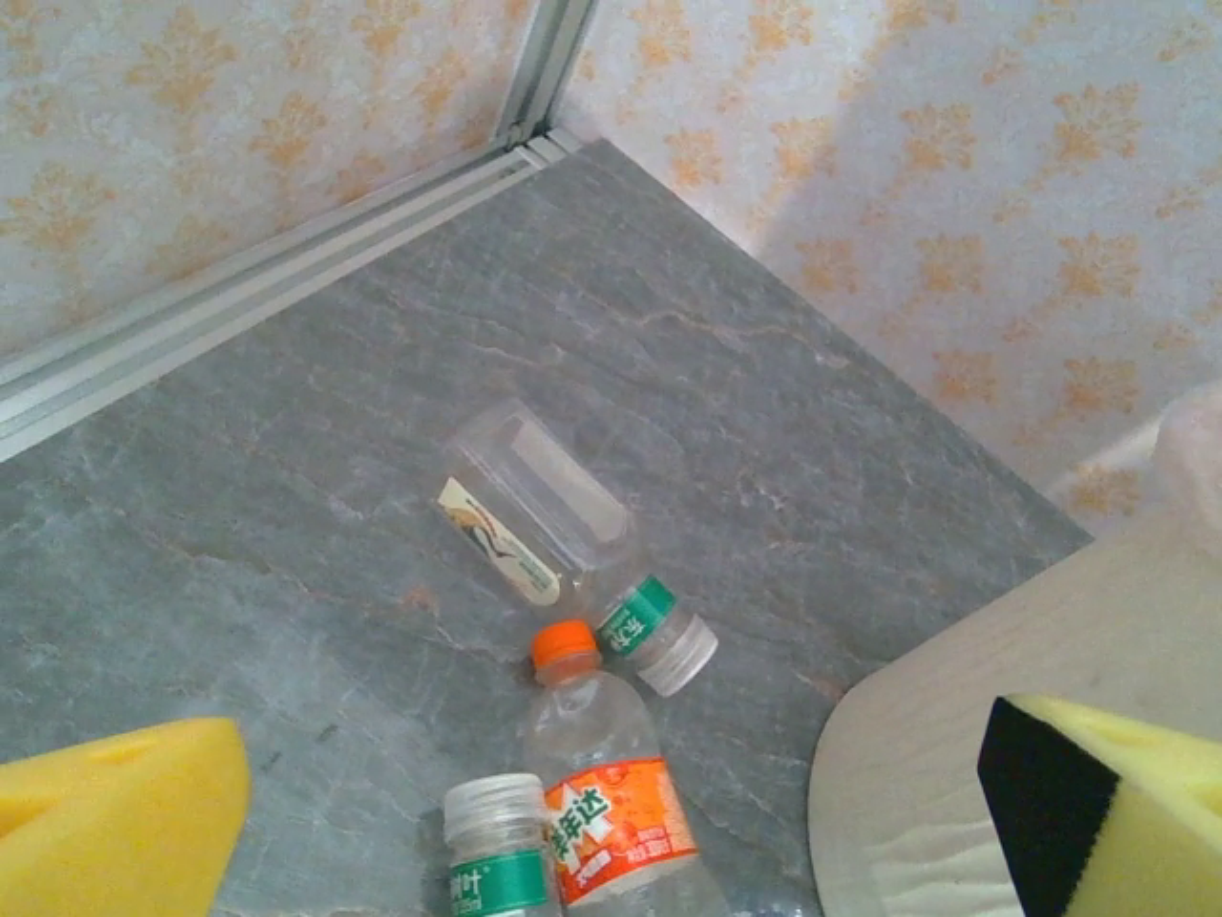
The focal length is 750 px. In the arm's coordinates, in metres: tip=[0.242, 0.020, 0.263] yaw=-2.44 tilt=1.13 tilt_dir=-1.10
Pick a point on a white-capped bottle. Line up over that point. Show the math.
White-capped bottle: pixel (545, 524)
Going straight down, the gripper lands at: (329, 910)
Gap right in the picture ≈ 0.061 m
Gap up in the picture ≈ 0.156 m
Picture right, in the arm's axes = (cos(yaw), sin(yaw)) = (cos(-2.44), sin(-2.44)) = (-0.764, -0.645)
Picture up, in the arm's axes = (-sin(yaw), cos(yaw)) = (0.645, -0.764)
Move = gap right · picture right + gap up · picture up = 0.061 · (-0.764, -0.645) + 0.156 · (0.645, -0.764) = (0.054, -0.159) m
New position = tip + move = (0.242, 0.020) + (0.054, -0.159) = (0.296, -0.139) m
Length of the move = √(0.054² + (-0.159)²) = 0.168 m
Lined up already (within 0.02 m)? 0.168 ≥ 0.02, so no
